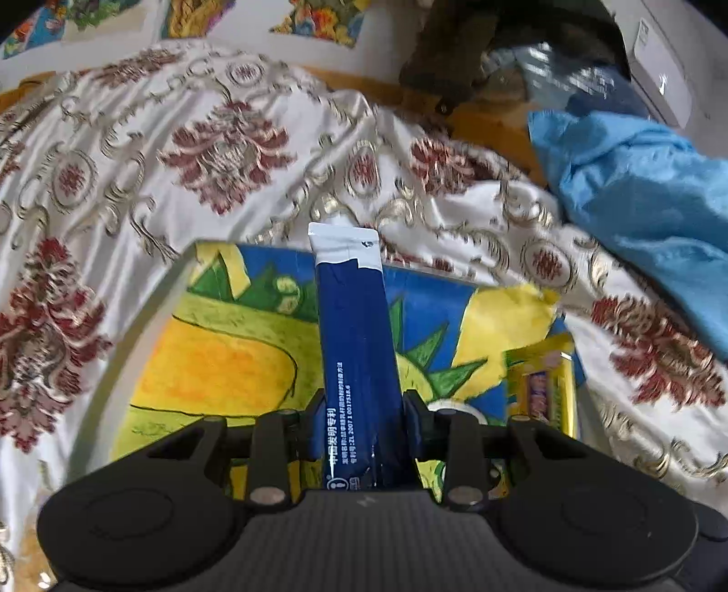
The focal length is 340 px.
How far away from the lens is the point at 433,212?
0.49 meters

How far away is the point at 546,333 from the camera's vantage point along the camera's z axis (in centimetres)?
29.1

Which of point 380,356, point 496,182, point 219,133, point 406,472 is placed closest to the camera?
point 406,472

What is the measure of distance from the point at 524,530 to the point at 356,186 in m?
0.42

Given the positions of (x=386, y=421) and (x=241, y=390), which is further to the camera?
(x=241, y=390)

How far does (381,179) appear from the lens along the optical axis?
0.43m

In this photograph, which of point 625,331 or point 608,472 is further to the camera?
point 625,331

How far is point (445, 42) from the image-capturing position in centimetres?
46.0

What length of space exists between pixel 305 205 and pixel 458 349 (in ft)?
0.74

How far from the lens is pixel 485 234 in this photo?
1.453ft

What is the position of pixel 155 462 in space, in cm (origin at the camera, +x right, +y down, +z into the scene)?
(-5.0, 3.4, 6.2)

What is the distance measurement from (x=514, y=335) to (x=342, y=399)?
226mm

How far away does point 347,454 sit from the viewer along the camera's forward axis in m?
0.12

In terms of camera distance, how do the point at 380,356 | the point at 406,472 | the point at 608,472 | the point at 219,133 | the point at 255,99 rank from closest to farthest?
1. the point at 608,472
2. the point at 406,472
3. the point at 380,356
4. the point at 219,133
5. the point at 255,99

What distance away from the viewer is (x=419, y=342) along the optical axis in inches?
11.19

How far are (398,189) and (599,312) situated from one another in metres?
0.30

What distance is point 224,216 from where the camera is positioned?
0.33 meters

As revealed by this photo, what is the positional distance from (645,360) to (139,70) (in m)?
0.76

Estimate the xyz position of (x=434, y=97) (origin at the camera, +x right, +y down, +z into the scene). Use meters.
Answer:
(0.143, -0.466, 0.601)

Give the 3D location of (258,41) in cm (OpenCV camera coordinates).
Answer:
(-27.4, -69.2, 60.4)

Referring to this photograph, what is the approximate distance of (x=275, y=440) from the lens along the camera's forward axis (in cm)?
8.2

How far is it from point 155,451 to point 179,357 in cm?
17.4

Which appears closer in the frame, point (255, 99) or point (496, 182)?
point (255, 99)
